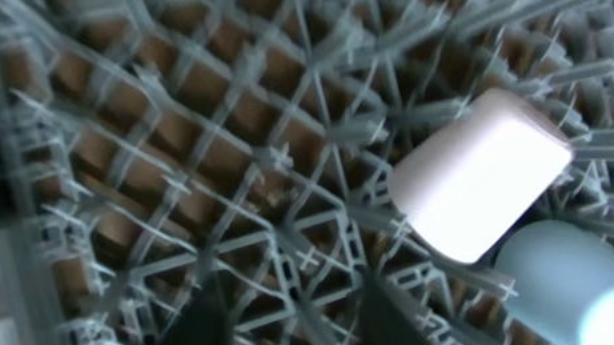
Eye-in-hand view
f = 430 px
what is distance of the spot at x=285, y=221 to the camera
A: 62.2cm
B: 43.3cm
C: 30.2cm
D: 89.2cm
C

Distance from the spot at x=574, y=139 to the spot at x=529, y=20?
A: 4.6cm
B: 10.1cm
B

Please tell me the depth of the spot at x=574, y=139 as seen from the camera.
A: 17.0cm
B: 149.4cm
C: 72.4cm
D: 35.1cm
D

please estimate depth for the spot at x=529, y=20
A: 34.0cm
B: 21.2cm
C: 8.3cm
D: 13.3cm
A

Is the spot at x=609, y=207 at less than 20cm from the camera?
A: Yes
B: No
B

How much extra depth does the spot at x=308, y=261 have over the spot at x=528, y=171?
A: 6.1cm
B: 2.8cm
A

